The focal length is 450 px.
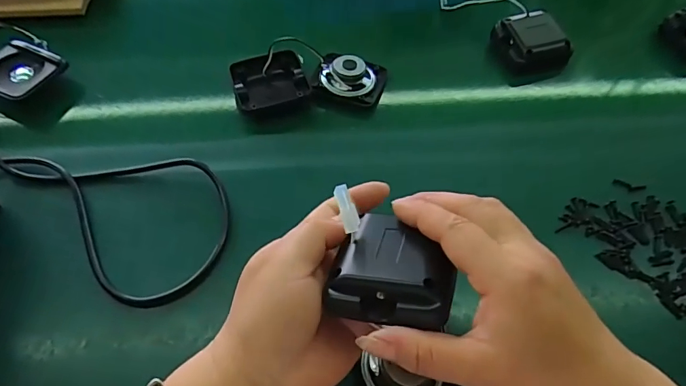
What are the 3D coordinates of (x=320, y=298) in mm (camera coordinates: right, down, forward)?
(-11, 55, 232)

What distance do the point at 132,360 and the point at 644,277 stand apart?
38.3 cm

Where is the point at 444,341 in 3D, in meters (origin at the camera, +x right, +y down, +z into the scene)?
(0.047, 0.068, 0.207)

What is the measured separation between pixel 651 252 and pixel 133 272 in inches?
16.05

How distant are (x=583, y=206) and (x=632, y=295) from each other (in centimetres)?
7.9

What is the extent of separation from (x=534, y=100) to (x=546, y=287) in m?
0.28

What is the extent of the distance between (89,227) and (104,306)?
7.2cm

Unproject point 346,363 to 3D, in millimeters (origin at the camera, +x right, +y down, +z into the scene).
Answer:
(2, 97, 256)

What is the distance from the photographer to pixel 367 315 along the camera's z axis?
0.22 m

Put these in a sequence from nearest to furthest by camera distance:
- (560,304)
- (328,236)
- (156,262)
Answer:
(560,304) < (328,236) < (156,262)

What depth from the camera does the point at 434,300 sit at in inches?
8.53

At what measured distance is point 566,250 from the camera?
36.1 centimetres

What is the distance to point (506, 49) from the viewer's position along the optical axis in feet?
1.57

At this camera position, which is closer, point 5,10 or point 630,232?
point 630,232

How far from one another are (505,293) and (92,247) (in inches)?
12.04

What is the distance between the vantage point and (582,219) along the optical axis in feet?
1.23

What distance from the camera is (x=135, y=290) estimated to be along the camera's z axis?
1.080ft

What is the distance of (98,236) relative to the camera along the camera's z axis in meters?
0.35

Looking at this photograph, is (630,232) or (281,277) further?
(630,232)

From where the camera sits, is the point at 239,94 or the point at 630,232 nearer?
the point at 630,232

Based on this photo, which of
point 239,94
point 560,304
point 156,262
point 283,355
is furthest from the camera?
point 239,94

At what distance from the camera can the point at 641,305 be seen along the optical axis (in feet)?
1.10

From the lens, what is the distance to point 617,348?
20.9 cm
